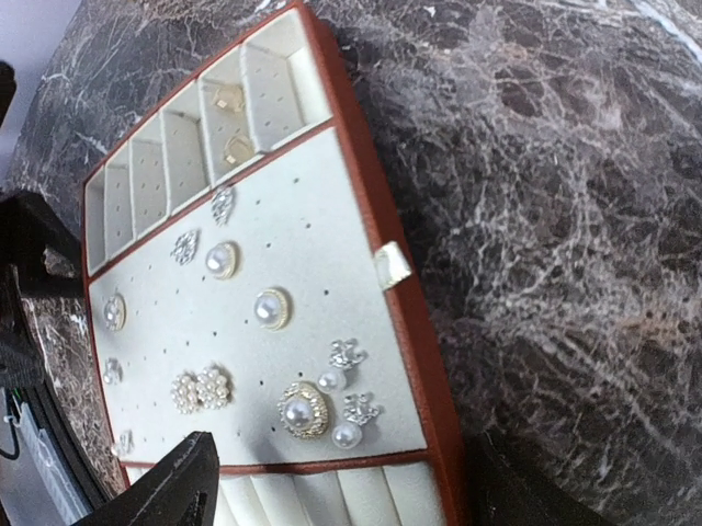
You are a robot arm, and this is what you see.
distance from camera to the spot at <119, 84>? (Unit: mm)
Approx. 215 millimeters.
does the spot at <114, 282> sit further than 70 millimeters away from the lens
Yes.
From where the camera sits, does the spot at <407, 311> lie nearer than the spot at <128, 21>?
Yes.
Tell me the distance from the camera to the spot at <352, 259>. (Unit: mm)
Approx. 91 millimeters.
